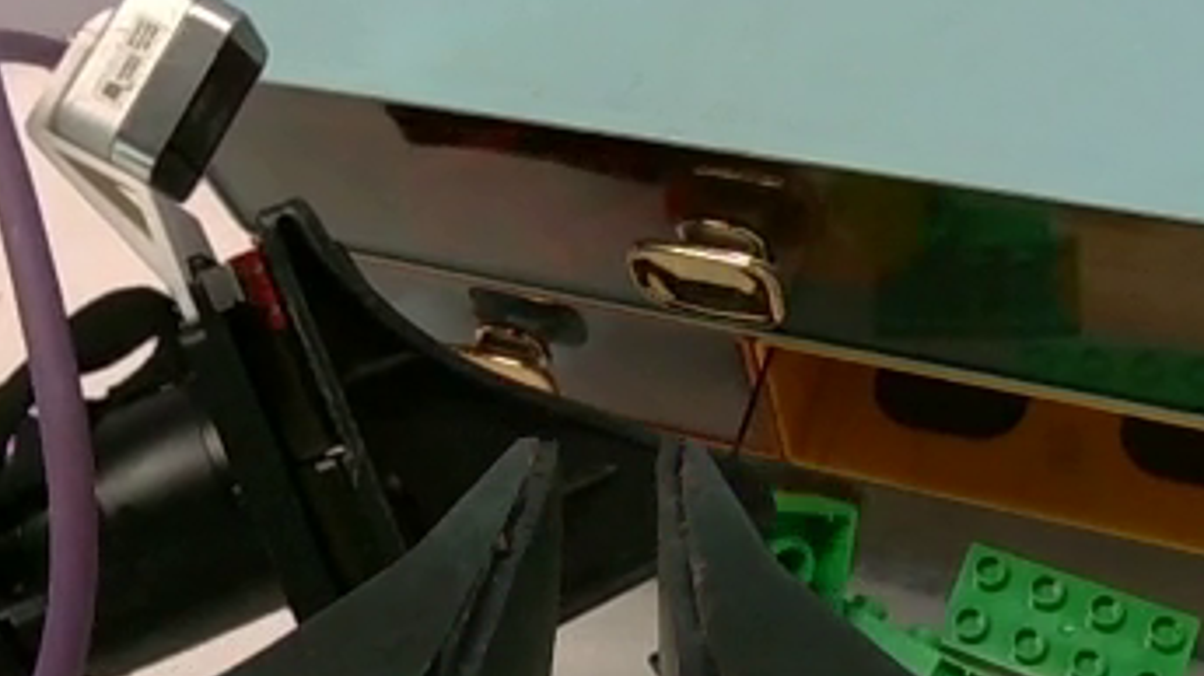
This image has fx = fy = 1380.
If you pan a magnifier downward starting at the photo's top edge, which of the tan handle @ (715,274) or the green lego @ (1041,625) does it pass over first? The tan handle
After turning the image 90 degrees clockwise, is the tan handle below or above the green lego @ (1041,625)? Above
If I want to set a napkin beside the tan handle on the side away from the green lego @ (1041,625), which side of the tan handle is that in the image, right or left? Left
